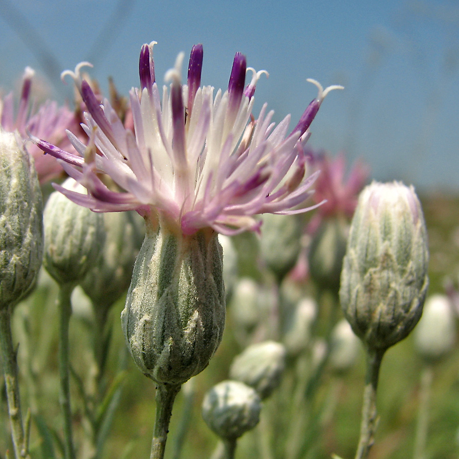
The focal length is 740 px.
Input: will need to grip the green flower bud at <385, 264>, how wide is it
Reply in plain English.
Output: The real-world width of the green flower bud at <385, 264> is close to 8 millimeters.
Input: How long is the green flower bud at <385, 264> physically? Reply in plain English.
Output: End to end, the green flower bud at <385, 264> spans about 15 millimeters.
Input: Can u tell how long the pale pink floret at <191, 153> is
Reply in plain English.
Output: The true length of the pale pink floret at <191, 153>, not its pixel size, is 23 millimeters.
